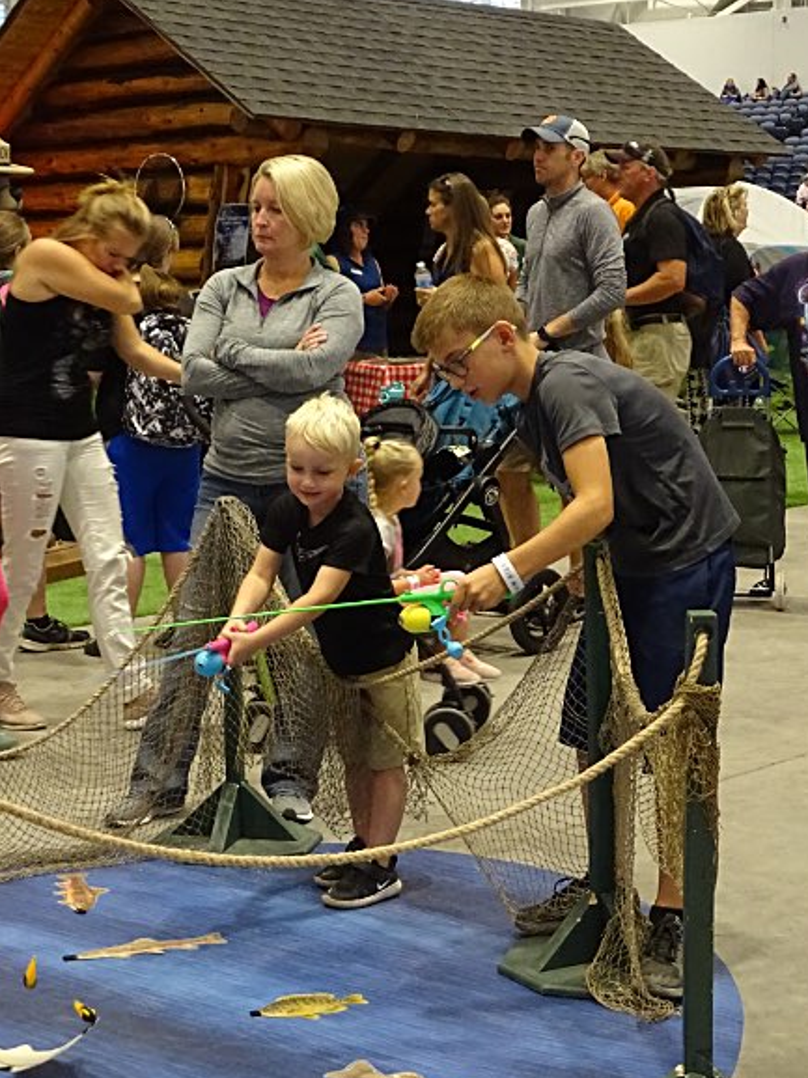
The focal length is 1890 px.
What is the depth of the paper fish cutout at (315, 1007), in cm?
374.0
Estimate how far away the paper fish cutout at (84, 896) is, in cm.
446.9
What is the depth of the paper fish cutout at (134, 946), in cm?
409.8
